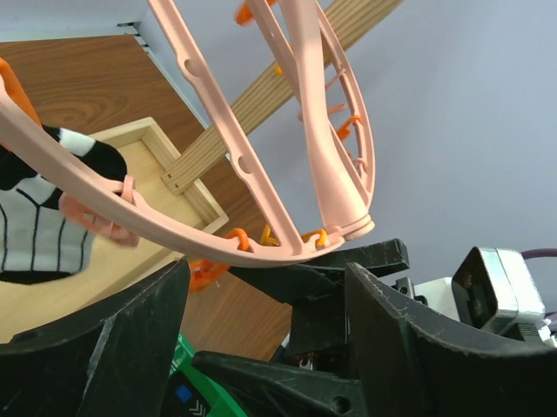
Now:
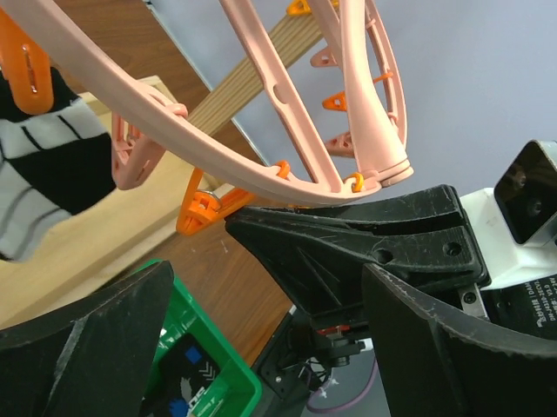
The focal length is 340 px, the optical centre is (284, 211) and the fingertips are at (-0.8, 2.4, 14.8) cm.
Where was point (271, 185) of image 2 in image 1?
[235, 258]
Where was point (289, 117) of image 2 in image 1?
[253, 185]
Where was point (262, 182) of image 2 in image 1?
[226, 257]
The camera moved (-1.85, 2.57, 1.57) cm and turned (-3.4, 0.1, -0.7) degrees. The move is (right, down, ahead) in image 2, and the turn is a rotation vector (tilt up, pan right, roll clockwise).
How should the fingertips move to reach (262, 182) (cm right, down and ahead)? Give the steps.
Same point in image 1: (226, 257)
Lens distortion: small
Without the rotation = (226, 257) rotated by (3.4, -0.1, 0.7) degrees = (225, 236)
Parallax in y = 236 − 182 = 54 px
Pixels from centre = 236 − 211 = 25 px
Depth = (focal length × move down − pixels from centre × move ahead) ÷ parallax = (340 × 2.57 − 25 × 1.57) ÷ 54 = (873.8 − 39.25) ÷ 54 = 834.55 ÷ 54 = 15.5 cm
Right of the camera = (x − centre x) × depth ÷ focal length = (262 − 284) × 15.5 ÷ 340 = -1.0 cm
Down from the camera = (y − centre y) × depth ÷ focal length = (182 − 211) × 15.5 ÷ 340 = -1.3 cm
Offset = (right, down, depth) − fingertips = (-1.0, -1.3, 15.5) − (-0.8, 2.4, 14.8) = (-0.2, -3.7, 0.7) cm
Is that point where the fingertips would close? no
